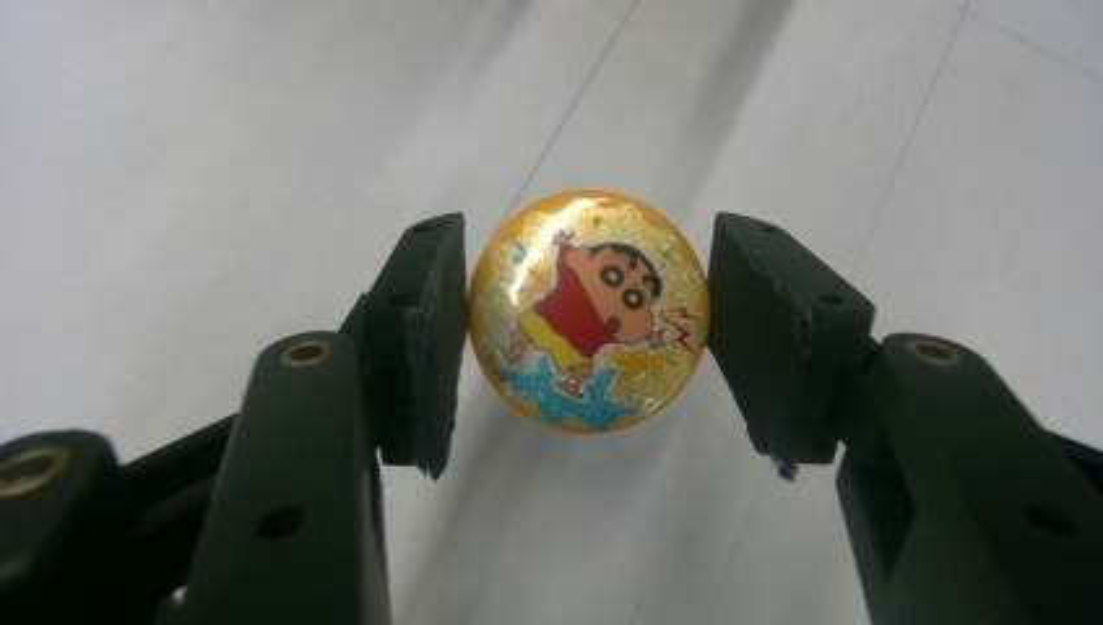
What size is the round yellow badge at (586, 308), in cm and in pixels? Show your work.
Real span ≈ 4.0 cm
Endpoints: (504, 226), (672, 394)
Apparent span = sqrt((672 - 504)^2 + (394 - 226)^2) = 238 px
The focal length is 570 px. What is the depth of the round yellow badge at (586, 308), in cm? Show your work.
Distance from the camera = focal length * real span / apparent span = 570 * 4.0 / 238 = 9.6 cm
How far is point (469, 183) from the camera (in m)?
0.155
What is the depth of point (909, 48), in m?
0.174
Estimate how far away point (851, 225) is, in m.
0.161
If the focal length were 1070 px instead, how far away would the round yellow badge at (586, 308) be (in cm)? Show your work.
Distance from the camera = focal length * real span / apparent span = 1070 * 4.0 / 238 = 18.0 cm
